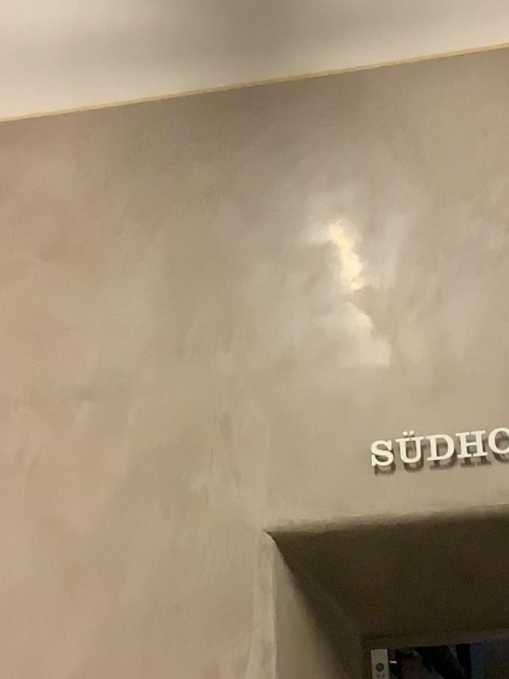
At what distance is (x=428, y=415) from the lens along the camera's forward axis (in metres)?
3.30

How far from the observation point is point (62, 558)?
11.1 ft

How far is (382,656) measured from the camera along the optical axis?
3.63 meters

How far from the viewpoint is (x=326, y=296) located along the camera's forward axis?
3530mm

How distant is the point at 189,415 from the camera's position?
3468mm

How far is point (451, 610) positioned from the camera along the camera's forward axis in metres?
3.53

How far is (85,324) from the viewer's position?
3.67m

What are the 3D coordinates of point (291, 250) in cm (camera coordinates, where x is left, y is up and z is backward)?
(-11, 26, -362)

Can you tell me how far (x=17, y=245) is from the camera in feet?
12.6

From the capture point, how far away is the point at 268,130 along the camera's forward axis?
3.82 meters

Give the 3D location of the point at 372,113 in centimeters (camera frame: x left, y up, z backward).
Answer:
(-36, 70, -376)

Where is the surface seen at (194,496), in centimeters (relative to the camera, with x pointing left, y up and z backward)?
(16, -43, -336)
